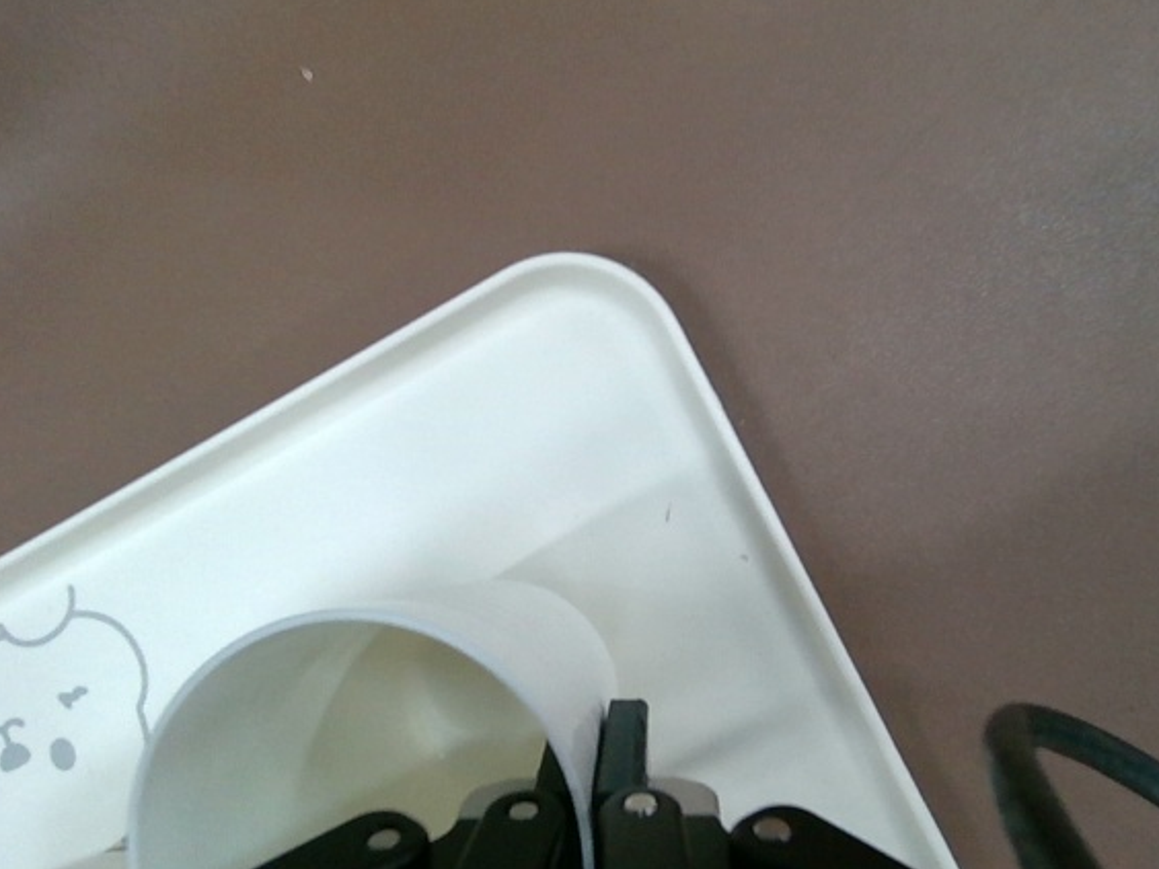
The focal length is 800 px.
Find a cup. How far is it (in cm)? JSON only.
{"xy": [333, 715], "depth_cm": 18.5}
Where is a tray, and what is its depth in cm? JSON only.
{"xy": [535, 434], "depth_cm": 21.4}
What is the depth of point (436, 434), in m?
0.22
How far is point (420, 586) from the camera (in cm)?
21.9
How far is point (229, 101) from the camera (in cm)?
23.7
